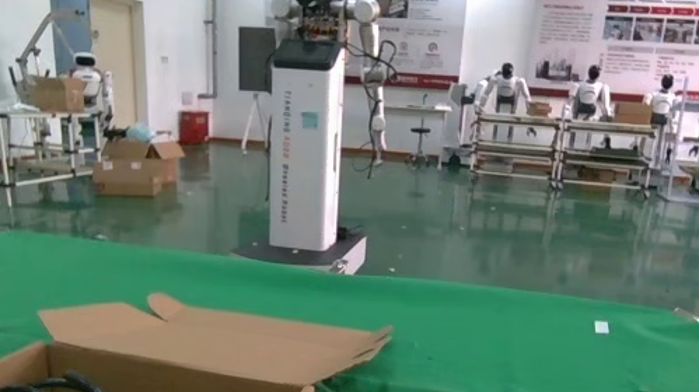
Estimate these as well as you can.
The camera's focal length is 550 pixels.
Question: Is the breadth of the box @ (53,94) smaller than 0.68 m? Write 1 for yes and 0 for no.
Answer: 1

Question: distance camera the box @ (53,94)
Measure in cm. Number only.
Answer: 472.3

